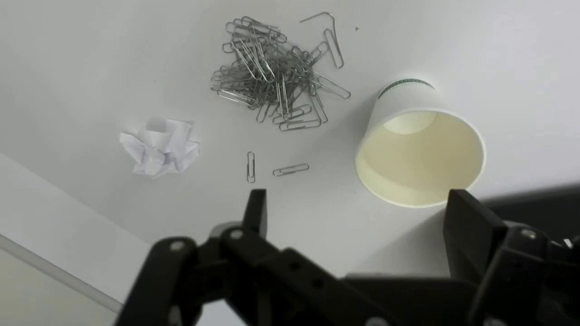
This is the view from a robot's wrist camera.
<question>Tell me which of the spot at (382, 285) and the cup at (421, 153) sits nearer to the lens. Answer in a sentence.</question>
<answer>The nearer to the camera, of the spot at (382, 285) and the cup at (421, 153), is the spot at (382, 285).</answer>
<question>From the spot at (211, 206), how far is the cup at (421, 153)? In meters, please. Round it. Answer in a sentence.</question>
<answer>The vector from the spot at (211, 206) to the cup at (421, 153) has a length of 0.29 meters.</answer>
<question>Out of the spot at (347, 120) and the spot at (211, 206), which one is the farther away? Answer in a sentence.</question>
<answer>Between the spot at (347, 120) and the spot at (211, 206), the one lying at greater depth is the spot at (211, 206).</answer>
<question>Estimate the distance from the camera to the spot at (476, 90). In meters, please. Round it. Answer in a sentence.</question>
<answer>The camera sees the spot at (476, 90) at a depth of 0.31 meters.</answer>
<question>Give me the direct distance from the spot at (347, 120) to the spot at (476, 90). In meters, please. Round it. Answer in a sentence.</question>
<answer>The vector from the spot at (347, 120) to the spot at (476, 90) has a length of 0.12 meters.</answer>
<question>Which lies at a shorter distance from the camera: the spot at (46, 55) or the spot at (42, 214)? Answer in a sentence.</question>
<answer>Of the two, the spot at (46, 55) and the spot at (42, 214), the one nearest the camera is the spot at (46, 55).</answer>
